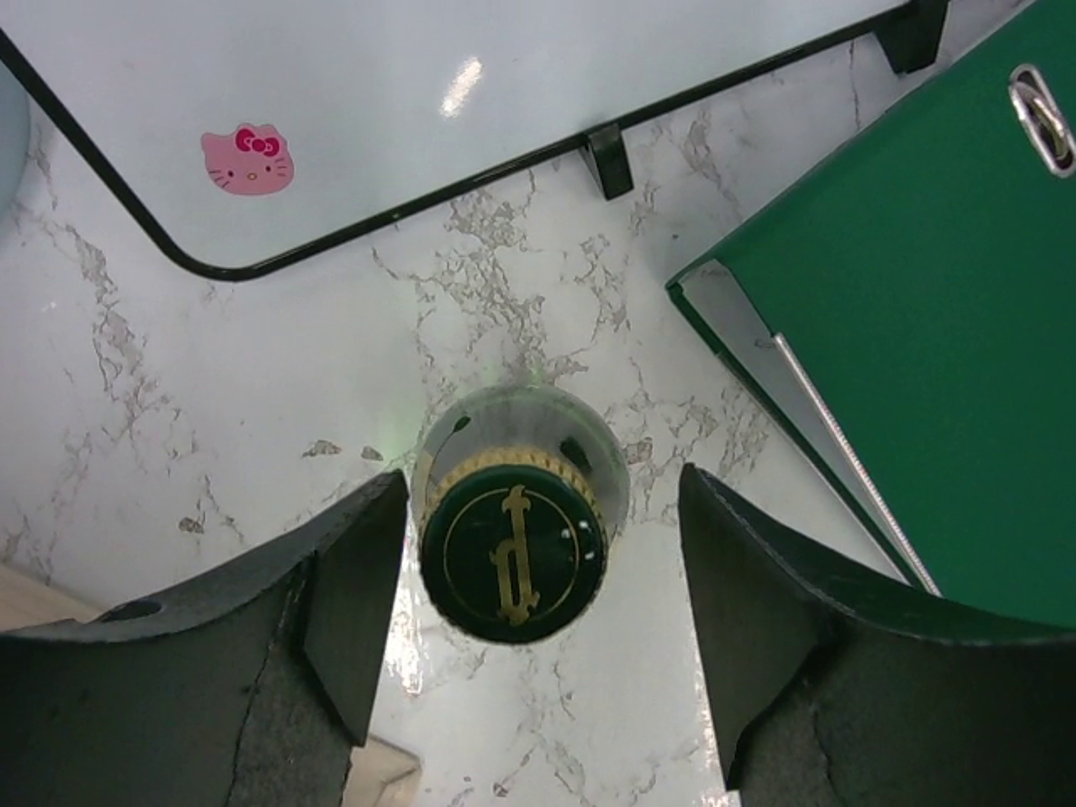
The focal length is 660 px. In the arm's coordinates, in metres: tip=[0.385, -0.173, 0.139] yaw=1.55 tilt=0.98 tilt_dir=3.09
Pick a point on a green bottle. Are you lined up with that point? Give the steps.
Green bottle: pixel (513, 562)
Spot straight below the gripper: (540, 488)
Error right in the image ~ -0.006 m
Error up in the image ~ -0.008 m
Image right, in the arm's axes = (cos(yaw), sin(yaw)) = (cos(1.55), sin(1.55)) = (0.021, 1.000)
Image up, in the arm's axes = (-sin(yaw), cos(yaw)) = (-1.000, 0.021)
Move = error right * image right + error up * image up = -0.006 * (0.021, 1.000) + (-0.008) * (-1.000, 0.021) = (0.008, -0.006) m
New position = tip + move = (0.385, -0.173) + (0.008, -0.006) = (0.393, -0.179) m
Length of the move = sqrt(0.008**2 + (-0.006)**2) = 0.010 m
Lined up (within 0.02 m)? 0.010 < 0.02, so yes
